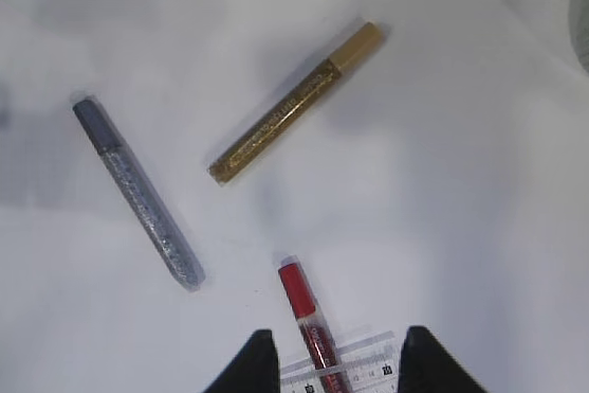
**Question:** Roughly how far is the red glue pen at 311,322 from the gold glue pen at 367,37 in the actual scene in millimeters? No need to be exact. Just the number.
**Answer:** 173

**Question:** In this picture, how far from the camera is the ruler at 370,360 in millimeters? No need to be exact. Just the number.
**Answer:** 316

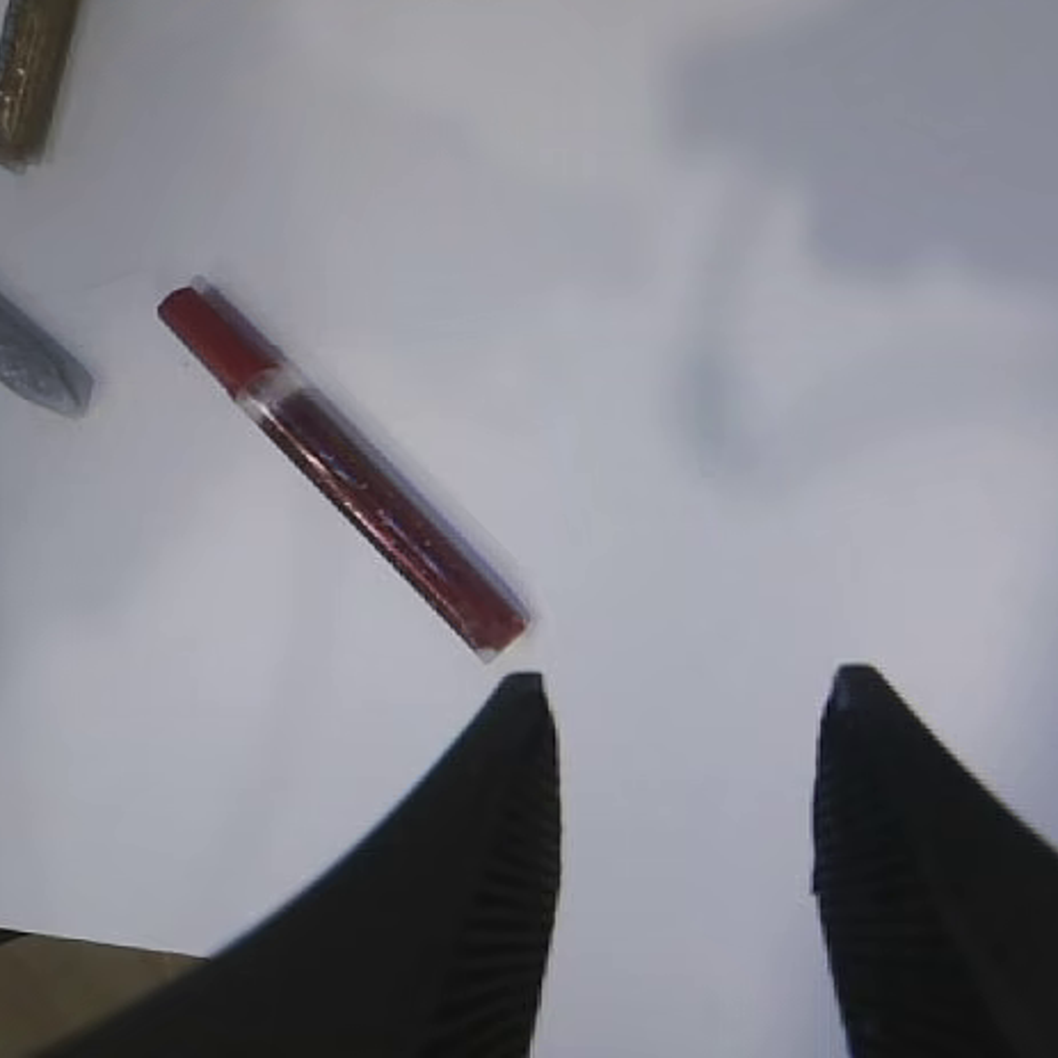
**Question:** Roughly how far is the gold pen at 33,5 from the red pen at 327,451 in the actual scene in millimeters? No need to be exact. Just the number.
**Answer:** 142

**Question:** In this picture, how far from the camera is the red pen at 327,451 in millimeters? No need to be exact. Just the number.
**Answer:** 298

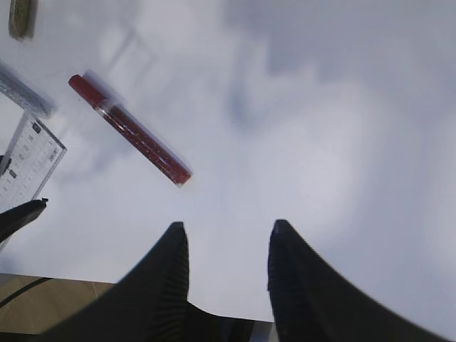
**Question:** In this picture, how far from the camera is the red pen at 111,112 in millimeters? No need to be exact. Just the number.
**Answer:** 294

